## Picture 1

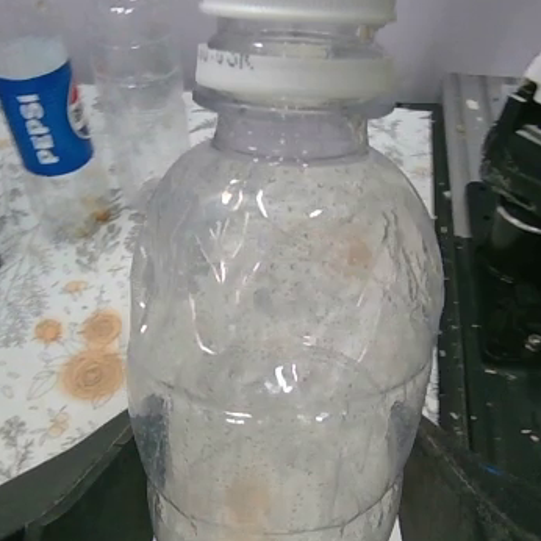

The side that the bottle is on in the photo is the left.
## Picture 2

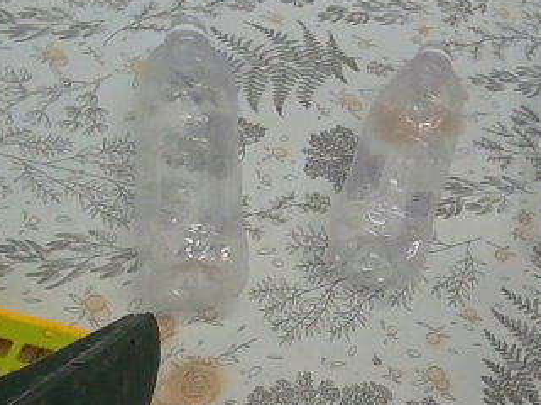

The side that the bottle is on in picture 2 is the right.
